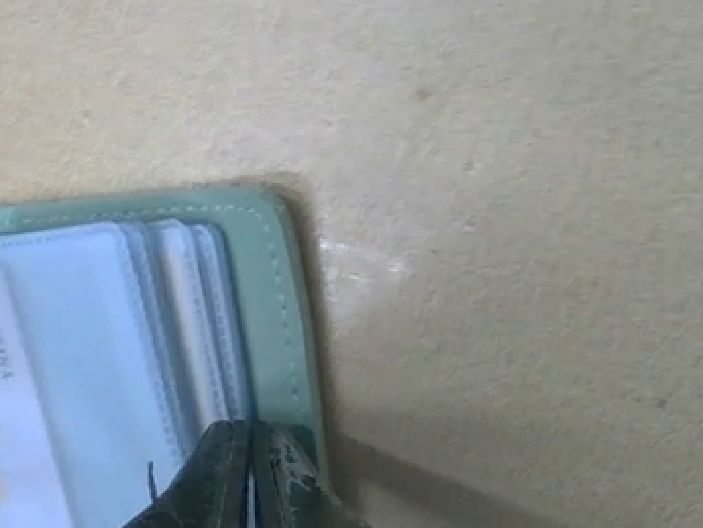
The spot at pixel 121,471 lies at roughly 15.9 cm from the camera.
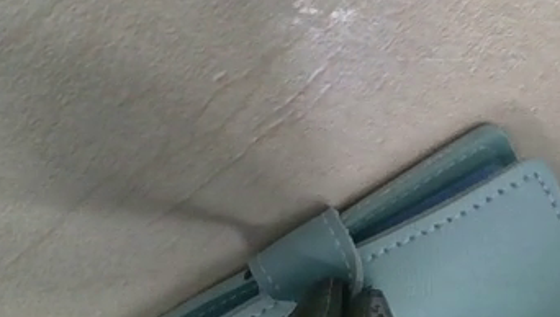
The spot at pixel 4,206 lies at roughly 13.7 cm from the camera.
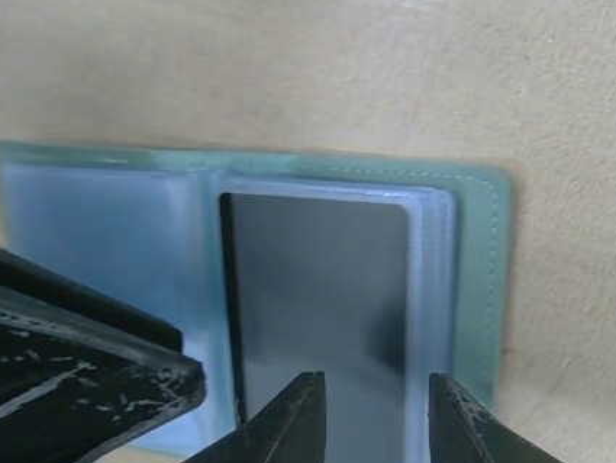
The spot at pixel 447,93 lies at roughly 15.4 cm from the camera.
